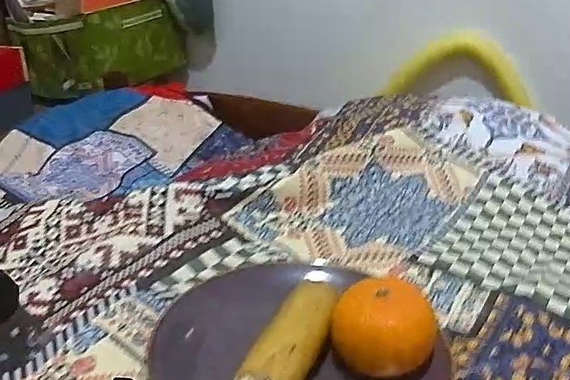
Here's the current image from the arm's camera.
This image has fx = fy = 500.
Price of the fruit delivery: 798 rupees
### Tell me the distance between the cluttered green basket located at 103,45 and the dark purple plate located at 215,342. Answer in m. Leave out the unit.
1.375

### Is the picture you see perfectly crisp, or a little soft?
It is a little soft and blurry, without much fine detail.

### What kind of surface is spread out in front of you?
It is covered with a colourful patchwork-patterned cloth.

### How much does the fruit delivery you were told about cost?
The fruit delivery costs 798 rupees.

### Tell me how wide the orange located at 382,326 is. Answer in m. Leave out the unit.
0.068

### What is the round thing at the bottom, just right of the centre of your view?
An orange fruit

